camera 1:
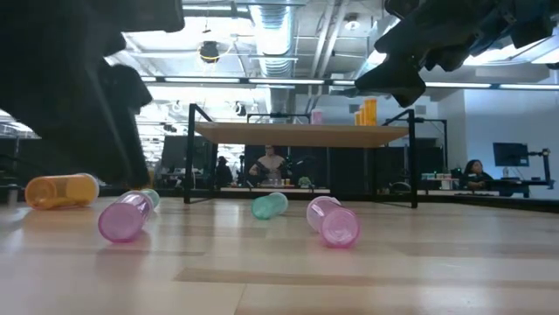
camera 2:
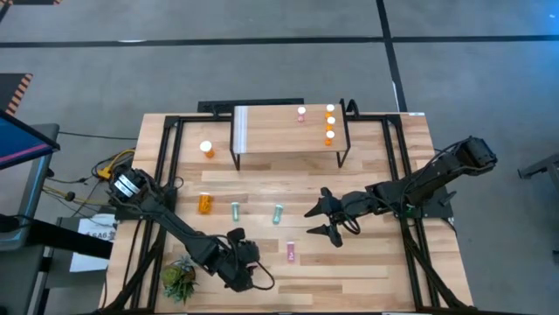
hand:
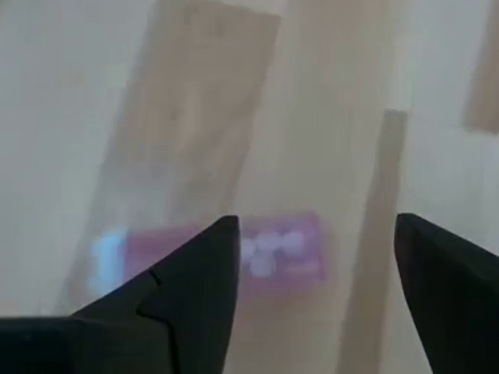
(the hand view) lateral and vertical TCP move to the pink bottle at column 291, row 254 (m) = 0.006 to the left / 0.021 down
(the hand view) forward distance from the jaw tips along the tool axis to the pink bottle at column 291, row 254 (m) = 0.024
